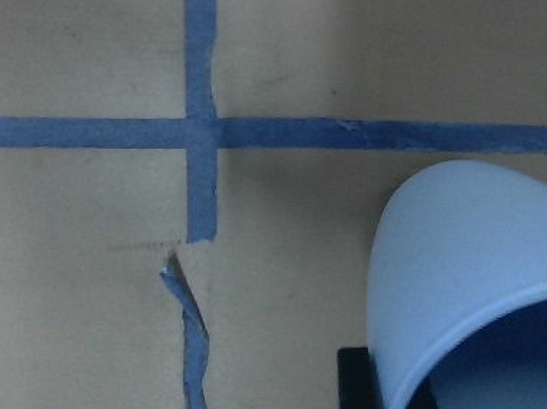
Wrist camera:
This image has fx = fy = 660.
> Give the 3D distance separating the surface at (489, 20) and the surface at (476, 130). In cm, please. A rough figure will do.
around 4 centimeters
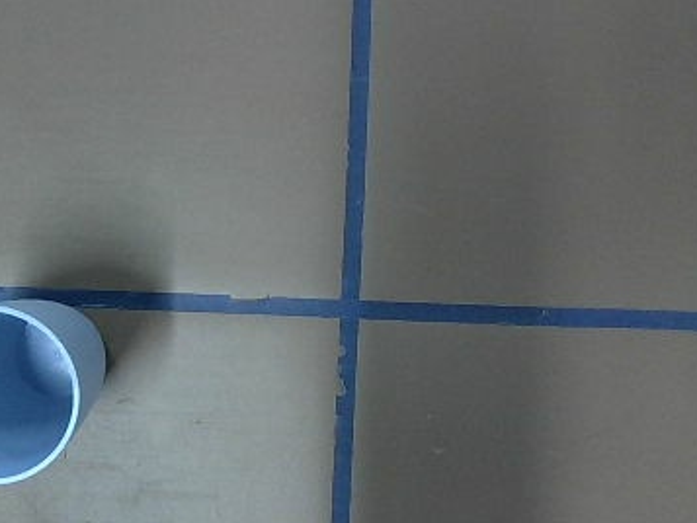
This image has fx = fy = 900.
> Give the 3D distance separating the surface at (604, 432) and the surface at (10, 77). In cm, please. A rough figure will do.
around 37 centimeters
